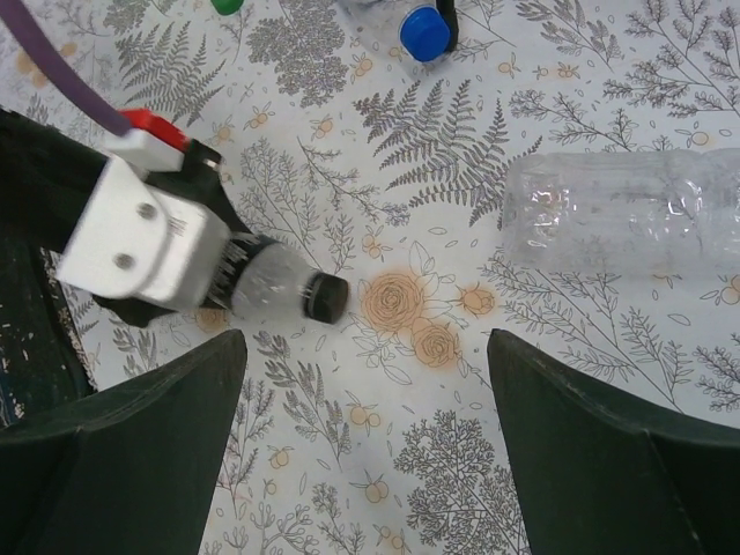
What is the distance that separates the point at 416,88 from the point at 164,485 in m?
0.32

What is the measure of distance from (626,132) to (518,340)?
23.1 cm

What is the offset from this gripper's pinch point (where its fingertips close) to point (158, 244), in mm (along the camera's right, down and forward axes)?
(-75, -33, 14)

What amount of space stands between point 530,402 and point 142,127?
0.15 meters

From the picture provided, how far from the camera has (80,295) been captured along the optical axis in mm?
388

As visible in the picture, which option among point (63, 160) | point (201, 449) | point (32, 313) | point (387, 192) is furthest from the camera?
point (32, 313)

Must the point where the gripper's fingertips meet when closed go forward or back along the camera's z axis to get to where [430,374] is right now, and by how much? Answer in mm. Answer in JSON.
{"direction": "forward", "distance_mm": 138}

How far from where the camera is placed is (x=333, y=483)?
0.944 feet

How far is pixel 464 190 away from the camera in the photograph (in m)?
0.31

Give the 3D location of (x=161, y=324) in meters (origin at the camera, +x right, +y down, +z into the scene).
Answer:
(-0.164, 0.033, 0.356)

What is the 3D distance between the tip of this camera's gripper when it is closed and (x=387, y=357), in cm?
15.2

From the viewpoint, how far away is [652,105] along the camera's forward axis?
0.29m

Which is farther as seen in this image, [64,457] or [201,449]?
[201,449]

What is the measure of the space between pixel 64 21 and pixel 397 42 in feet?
1.29

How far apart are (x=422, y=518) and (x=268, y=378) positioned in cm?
13.5

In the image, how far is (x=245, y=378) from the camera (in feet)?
1.06

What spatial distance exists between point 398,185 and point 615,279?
15.5 centimetres

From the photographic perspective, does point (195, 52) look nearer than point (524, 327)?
No

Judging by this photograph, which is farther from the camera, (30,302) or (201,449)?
(30,302)

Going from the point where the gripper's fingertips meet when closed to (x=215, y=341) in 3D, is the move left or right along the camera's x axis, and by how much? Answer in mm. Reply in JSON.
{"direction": "left", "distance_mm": 43}

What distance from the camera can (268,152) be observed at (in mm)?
368

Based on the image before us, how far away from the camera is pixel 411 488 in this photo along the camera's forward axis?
274 millimetres

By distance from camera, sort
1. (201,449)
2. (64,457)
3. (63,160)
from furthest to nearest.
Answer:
1. (63,160)
2. (201,449)
3. (64,457)

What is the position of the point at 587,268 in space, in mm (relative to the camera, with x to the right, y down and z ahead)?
(129, -8, 268)

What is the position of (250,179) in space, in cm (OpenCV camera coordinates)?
(-9.7, -8.3, 36.6)

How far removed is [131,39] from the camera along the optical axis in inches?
17.81

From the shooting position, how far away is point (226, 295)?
0.28 m
